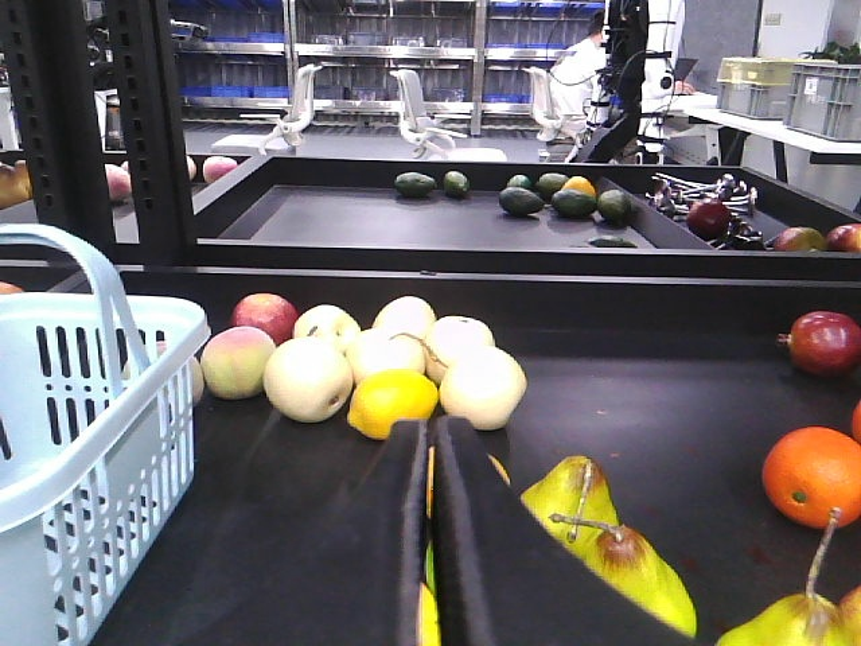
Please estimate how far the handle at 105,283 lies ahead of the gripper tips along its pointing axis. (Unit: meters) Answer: That'd be 0.262 meters.
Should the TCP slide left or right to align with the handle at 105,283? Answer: Confirmed: left.
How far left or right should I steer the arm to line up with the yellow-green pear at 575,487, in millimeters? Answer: Looks like 101 millimeters to the right.
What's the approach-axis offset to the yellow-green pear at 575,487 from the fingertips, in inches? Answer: Approximately 10.6 inches.
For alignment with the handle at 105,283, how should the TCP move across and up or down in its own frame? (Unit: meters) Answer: Move 0.182 meters to the left and 0.056 meters down.
